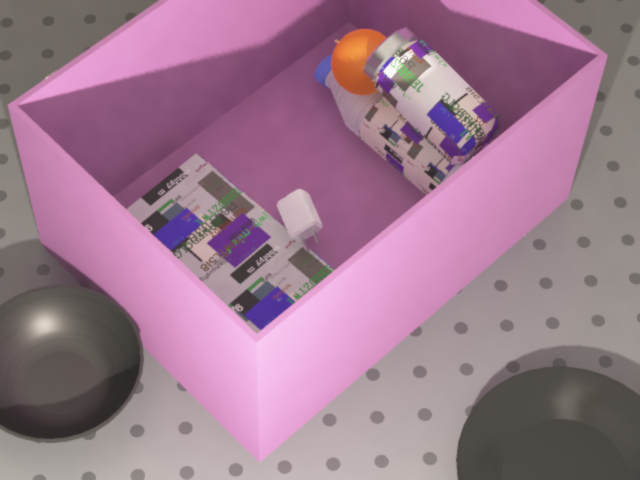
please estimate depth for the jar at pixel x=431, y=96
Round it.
1.4 m, roughly.
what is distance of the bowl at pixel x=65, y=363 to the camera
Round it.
1.4 m or so.
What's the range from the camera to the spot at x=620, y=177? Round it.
Maybe 1.6 m.
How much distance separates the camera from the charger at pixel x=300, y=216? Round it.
Depth: 1.5 m.
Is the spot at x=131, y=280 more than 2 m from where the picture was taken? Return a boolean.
false
